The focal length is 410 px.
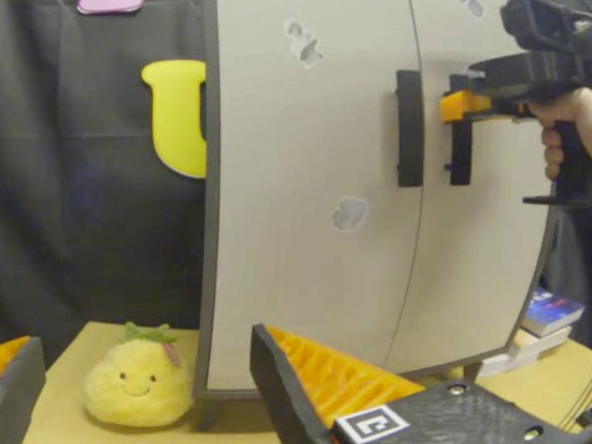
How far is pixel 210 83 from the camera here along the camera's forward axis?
1.448 feet

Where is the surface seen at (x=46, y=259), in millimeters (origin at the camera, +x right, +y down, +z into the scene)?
(-663, 145, 938)

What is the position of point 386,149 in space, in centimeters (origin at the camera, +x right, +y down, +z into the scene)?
(12.2, -9.9, 51.3)

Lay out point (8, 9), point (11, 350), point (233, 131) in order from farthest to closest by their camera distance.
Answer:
point (8, 9)
point (233, 131)
point (11, 350)

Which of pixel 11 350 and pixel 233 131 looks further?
pixel 233 131

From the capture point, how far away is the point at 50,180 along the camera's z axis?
88.2cm

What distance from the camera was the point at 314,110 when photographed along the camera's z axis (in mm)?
479

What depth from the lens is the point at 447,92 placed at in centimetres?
50.5

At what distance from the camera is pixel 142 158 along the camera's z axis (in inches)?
36.65

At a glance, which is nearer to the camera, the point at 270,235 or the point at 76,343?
the point at 270,235

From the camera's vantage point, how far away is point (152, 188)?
956 mm

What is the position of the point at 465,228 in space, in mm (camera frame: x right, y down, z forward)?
(262, 24, 572)

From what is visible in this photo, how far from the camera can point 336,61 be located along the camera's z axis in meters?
0.470

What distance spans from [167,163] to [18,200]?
1.404 feet

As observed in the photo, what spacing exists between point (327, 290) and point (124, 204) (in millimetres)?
645

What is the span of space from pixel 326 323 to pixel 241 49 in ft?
1.417

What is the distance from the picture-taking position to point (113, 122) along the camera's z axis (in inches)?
35.08

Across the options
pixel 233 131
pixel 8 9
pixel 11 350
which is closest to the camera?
pixel 11 350

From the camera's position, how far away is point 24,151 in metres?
0.832

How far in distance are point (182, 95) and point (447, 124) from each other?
2.160 feet

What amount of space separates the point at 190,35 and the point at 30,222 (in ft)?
2.358

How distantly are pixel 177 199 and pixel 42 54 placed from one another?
1.902 ft

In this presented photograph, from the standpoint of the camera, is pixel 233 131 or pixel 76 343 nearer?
pixel 233 131
